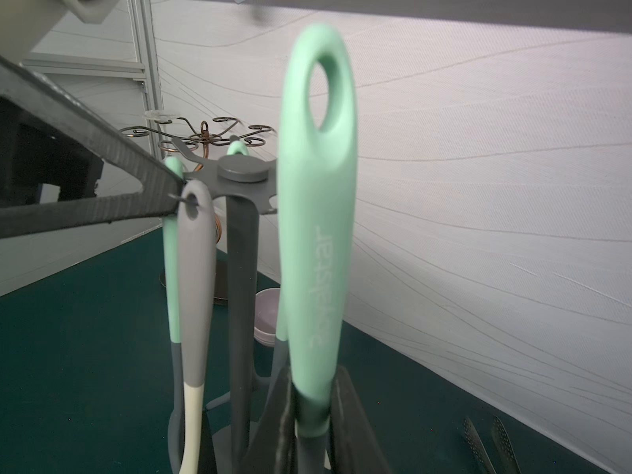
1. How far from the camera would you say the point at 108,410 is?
~39.1 centimetres
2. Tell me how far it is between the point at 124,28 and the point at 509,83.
~75.1 centimetres
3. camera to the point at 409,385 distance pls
~52.3 centimetres
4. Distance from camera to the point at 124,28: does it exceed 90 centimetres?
no
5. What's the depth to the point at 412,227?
~48.6 centimetres
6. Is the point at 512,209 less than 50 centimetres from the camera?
yes
